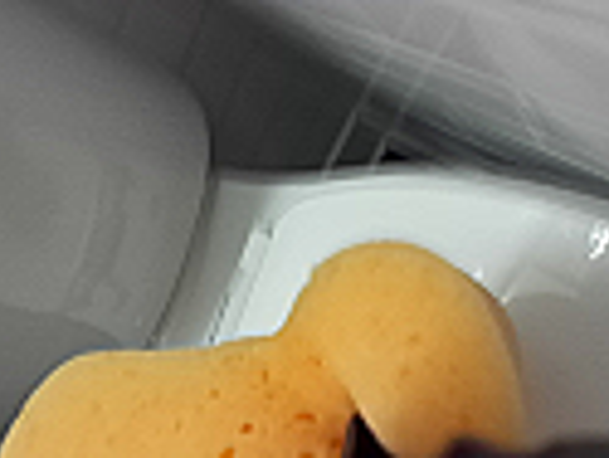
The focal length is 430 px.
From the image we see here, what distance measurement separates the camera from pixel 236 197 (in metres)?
0.366

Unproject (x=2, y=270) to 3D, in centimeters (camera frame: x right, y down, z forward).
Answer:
(-22.3, 3.1, 32.6)

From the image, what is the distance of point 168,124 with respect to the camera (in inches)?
15.31

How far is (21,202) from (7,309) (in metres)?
0.084

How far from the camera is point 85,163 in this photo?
1.137ft

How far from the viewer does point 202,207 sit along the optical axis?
0.385 meters

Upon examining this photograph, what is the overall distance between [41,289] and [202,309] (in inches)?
4.86

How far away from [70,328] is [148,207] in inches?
4.81

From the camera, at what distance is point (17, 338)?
352mm

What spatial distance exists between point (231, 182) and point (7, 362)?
0.765ft

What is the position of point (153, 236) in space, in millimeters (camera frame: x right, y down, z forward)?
(-128, 6, 371)

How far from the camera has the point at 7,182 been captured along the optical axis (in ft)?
1.060

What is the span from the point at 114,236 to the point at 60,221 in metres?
0.039

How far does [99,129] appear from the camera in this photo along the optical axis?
35.4 centimetres

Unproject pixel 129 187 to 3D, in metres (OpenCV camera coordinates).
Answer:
(-0.144, -0.034, 0.359)

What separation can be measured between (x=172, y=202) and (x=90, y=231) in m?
0.067

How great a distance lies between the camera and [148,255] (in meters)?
0.374

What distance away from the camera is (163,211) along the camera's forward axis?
0.370 meters
